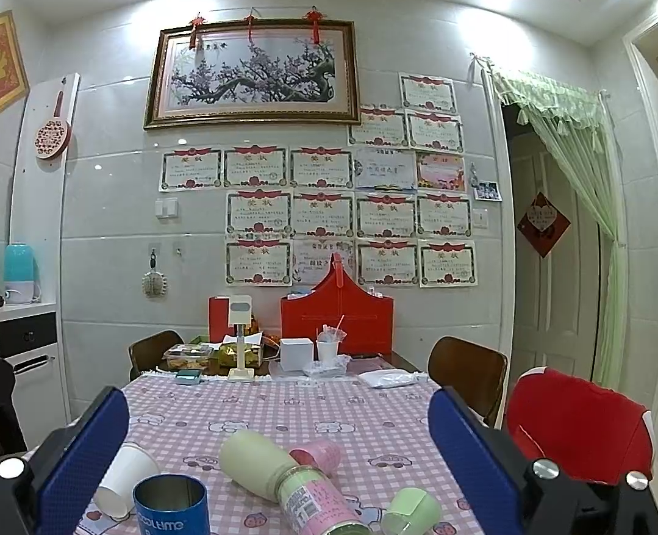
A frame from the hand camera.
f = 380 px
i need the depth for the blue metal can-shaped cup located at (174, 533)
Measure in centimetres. 22.9 centimetres
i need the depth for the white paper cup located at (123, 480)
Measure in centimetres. 34.7 centimetres
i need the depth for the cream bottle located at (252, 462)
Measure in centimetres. 42.8 centimetres
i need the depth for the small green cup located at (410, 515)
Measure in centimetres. 32.8 centimetres
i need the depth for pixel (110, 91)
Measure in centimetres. 147.9 centimetres
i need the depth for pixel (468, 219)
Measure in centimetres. 162.0 centimetres
